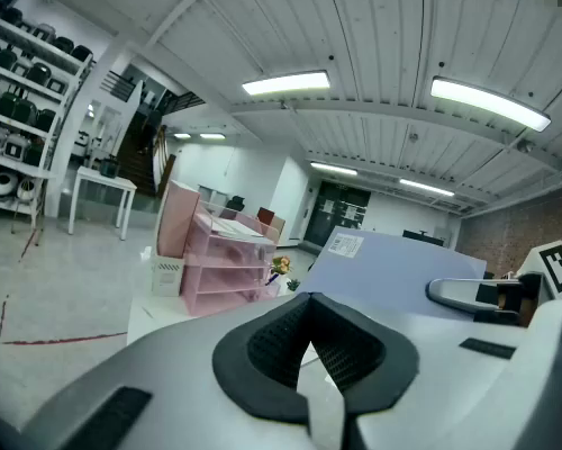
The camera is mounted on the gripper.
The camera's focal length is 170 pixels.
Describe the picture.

A wide-angle view from a gripper shows its dark fingertips up close, a pink shelved organizer and a pale purple panel in front, and a large white room with shelves, a staircase and bright ceiling lights behind.

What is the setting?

It is a large indoor workspace with a pale floor, a white ribbed ceiling and a brick wall on the right.

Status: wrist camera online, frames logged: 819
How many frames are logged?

819 frames

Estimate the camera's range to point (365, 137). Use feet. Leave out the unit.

8.7

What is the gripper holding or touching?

A thin, pale, flat piece between its fingers

